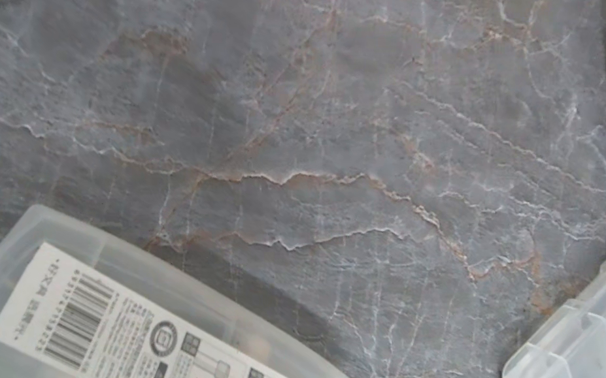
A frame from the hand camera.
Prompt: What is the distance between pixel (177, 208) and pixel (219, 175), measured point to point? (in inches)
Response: That's roughly 0.7 inches.

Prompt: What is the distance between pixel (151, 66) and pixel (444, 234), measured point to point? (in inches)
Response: That's roughly 5.1 inches.

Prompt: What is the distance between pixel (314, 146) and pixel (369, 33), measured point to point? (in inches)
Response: That's roughly 1.6 inches.

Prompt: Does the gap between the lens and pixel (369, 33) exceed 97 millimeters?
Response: yep

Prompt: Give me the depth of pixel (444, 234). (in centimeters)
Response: I'd estimate 19.1 centimeters.

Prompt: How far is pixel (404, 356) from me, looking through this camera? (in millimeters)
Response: It's roughly 185 millimeters from the lens.

